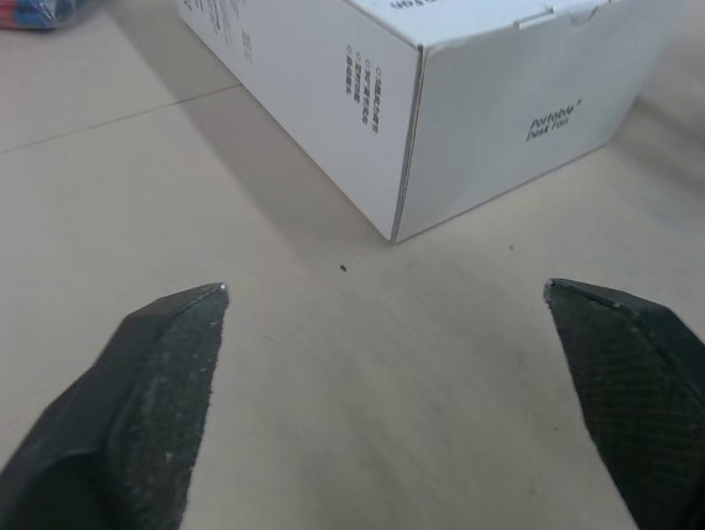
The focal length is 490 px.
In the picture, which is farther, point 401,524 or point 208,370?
point 401,524

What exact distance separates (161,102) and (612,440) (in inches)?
11.15

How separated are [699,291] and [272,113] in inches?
8.83

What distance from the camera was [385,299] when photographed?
0.636 feet

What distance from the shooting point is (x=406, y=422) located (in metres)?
0.160

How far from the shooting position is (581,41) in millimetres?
190

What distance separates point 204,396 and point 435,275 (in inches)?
5.20

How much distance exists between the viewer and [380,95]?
172mm

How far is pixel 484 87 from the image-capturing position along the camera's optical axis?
175mm

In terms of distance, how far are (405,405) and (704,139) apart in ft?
0.825

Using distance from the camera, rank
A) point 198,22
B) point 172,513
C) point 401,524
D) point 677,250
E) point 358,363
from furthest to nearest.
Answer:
point 198,22, point 677,250, point 358,363, point 401,524, point 172,513

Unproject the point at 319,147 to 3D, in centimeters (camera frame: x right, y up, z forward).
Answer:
(-1.6, 5.6, 23.4)

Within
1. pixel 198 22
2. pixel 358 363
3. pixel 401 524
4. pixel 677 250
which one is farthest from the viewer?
pixel 198 22

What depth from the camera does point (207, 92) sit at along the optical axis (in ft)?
0.949

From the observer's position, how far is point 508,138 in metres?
0.207

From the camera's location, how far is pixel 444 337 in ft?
0.597

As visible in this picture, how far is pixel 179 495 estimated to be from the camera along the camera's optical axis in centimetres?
7.4

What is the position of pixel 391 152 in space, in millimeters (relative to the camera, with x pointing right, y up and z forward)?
(14, 42, 181)

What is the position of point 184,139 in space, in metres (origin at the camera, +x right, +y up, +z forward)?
(-0.089, 0.067, 0.259)

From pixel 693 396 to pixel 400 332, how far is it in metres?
0.126

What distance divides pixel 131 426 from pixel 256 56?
0.233 meters

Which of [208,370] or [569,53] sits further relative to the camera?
[569,53]
